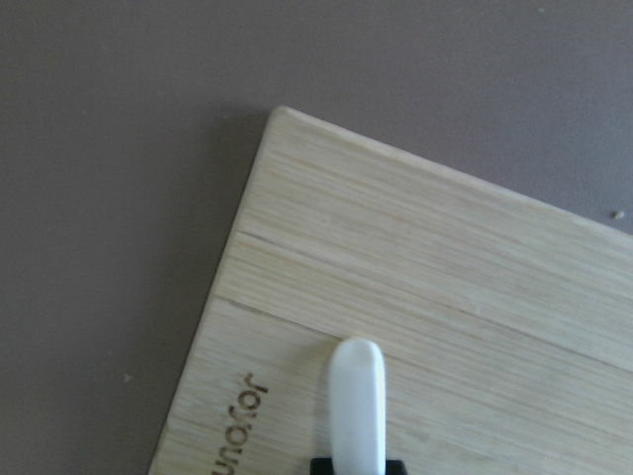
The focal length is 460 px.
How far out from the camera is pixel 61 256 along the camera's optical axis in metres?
0.162

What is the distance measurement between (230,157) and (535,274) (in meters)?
0.107

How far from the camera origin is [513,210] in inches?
5.63

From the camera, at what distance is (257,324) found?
14.8cm

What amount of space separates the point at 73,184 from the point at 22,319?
54mm

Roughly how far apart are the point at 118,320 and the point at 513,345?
138 mm

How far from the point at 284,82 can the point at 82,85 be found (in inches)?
2.66

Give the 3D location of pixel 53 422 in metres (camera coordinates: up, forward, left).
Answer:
(-0.071, 0.173, 0.100)

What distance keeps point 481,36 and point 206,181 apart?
4.09 inches

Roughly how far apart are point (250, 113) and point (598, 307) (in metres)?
0.131

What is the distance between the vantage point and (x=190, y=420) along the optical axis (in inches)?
6.04

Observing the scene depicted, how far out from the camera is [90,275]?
0.536 feet

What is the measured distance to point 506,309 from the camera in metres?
0.147

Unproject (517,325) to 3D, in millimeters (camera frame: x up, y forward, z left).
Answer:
(-29, 148, -65)

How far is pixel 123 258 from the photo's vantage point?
0.533 ft

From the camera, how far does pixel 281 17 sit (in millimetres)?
150

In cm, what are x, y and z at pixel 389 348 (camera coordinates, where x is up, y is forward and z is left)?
(-3.7, 14.9, -2.3)

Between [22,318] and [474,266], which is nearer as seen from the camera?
[474,266]

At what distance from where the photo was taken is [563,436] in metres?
0.154

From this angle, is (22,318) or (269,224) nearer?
(269,224)
